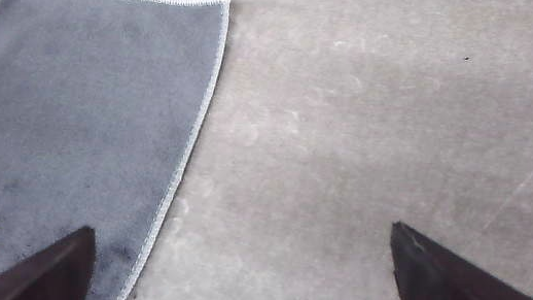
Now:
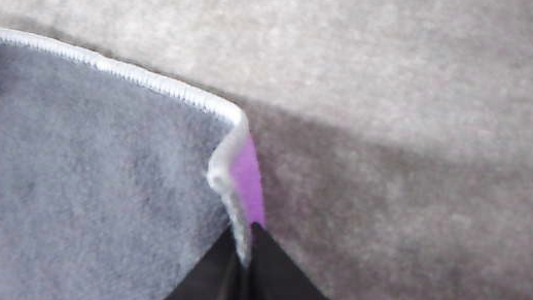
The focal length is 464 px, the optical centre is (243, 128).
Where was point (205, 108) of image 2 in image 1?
[159, 2]
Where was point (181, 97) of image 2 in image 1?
[147, 0]
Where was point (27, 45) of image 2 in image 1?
out of view
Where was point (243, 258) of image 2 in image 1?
on the gripper
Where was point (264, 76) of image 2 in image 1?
out of view
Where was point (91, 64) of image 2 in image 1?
out of view
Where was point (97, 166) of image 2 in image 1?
[101, 34]
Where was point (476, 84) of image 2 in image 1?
out of view
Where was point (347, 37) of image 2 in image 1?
out of view
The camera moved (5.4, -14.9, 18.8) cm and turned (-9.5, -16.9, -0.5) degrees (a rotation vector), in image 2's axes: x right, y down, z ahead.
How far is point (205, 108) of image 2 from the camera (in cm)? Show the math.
Match in image 1: (159, 2)
Lens distortion: small
Without the rotation = (159, 2) rotated by (9.5, 16.9, 0.5) degrees = (298, -84)
Disparity in y = -84 - 108 = -192 px
Pixels from centre = -84 - 128 = -212 px
Depth = (focal length · move down - pixels from centre · move ahead) / disparity = (464 · (-14.9) - (-212) · 18.8) / (-192) = (-6913.6 - (-3985.6)) / (-192) = -2928 / (-192) = 15.2 cm
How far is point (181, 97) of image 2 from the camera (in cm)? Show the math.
Match in image 1: (147, 0)
Lens distortion: small
Without the rotation = (147, 0) rotated by (9.5, 16.9, 0.5) degrees = (286, -85)
Disparity in y = -85 - 97 = -182 px
Pixels from centre = -85 - 128 = -213 px
Depth = (focal length · move down - pixels from centre · move ahead) / disparity = (464 · (-14.9) - (-213) · 18.8) / (-182) = (-6913.6 - (-4004.4)) / (-182) = -2909.2 / (-182) = 16.0 cm
